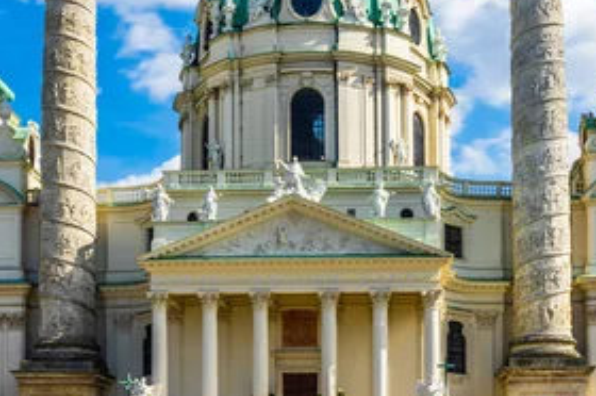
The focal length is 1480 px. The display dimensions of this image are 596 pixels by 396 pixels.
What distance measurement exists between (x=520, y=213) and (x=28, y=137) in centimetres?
2307

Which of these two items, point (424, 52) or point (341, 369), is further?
point (424, 52)

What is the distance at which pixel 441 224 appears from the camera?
6073 cm

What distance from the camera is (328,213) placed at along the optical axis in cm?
5684

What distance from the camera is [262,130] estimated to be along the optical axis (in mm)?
68441

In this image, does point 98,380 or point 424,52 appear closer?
point 98,380

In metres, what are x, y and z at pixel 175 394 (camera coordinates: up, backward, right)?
(-8.06, -60.85, -5.01)

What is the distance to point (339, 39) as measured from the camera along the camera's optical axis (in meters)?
68.9

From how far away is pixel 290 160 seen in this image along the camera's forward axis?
67436 mm

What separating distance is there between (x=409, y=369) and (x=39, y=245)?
1675 cm

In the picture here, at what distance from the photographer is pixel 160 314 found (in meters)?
57.3

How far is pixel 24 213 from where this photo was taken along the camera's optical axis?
64565mm

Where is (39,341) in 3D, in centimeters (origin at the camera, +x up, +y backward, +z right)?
(-576, -5961, -1036)

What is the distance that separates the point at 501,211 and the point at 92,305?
1785cm

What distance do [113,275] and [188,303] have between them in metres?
5.61

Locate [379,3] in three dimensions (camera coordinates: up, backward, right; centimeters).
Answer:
(929, -7066, 391)

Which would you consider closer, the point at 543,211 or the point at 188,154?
the point at 543,211

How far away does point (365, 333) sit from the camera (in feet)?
198

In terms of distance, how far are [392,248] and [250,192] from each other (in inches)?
324

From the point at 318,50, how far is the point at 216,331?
54.3 feet

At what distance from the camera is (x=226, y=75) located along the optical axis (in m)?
69.8
